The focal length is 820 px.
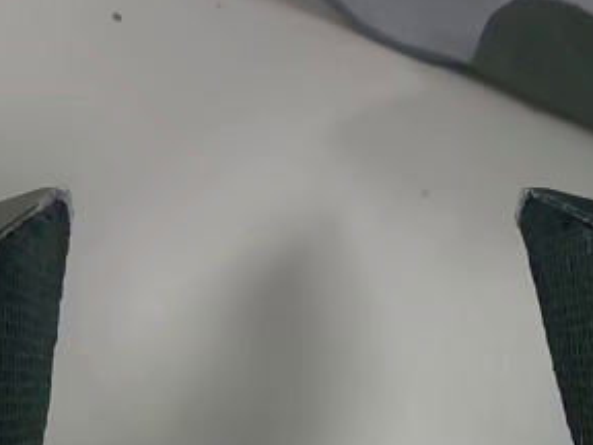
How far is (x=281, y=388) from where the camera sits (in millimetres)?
140

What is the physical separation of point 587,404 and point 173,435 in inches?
2.75

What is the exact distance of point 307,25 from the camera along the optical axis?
0.550 ft

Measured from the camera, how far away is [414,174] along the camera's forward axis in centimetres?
15.6

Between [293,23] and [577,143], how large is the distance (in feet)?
0.199

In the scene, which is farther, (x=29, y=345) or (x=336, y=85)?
(x=336, y=85)

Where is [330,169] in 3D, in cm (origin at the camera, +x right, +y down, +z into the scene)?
(0.6, -1.0, 15.6)

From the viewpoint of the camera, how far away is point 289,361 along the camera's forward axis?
0.142m

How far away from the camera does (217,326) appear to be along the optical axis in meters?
0.144

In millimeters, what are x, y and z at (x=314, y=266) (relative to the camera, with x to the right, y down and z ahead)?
(3, 8, 148)

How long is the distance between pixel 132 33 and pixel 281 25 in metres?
0.031

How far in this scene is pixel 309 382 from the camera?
0.459ft

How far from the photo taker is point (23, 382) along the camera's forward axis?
0.081 metres

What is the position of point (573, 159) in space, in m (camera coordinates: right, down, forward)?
(0.052, -0.012, 0.157)

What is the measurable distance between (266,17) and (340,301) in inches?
2.47

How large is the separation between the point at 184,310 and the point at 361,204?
38mm

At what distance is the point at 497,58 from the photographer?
0.500 feet

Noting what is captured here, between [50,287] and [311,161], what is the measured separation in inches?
2.86

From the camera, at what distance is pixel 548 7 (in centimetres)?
13.3
